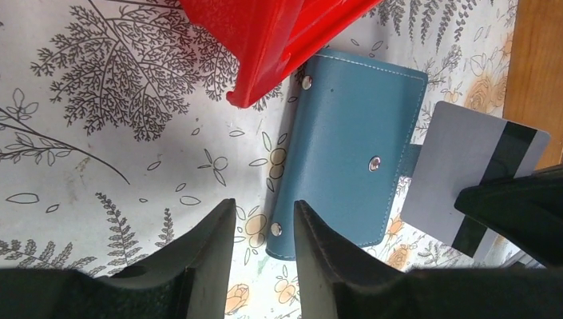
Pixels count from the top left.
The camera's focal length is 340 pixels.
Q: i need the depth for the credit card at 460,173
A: Around 7.7 inches.
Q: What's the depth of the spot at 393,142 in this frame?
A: Roughly 7.5 inches from the viewpoint.
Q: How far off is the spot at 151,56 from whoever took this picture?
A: The camera is 4.8 inches from the spot at 151,56.
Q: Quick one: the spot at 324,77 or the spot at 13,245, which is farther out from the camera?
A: My answer is the spot at 324,77.
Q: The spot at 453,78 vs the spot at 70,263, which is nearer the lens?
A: Going with the spot at 70,263.
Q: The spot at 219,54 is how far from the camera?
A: Depth: 5.4 inches.
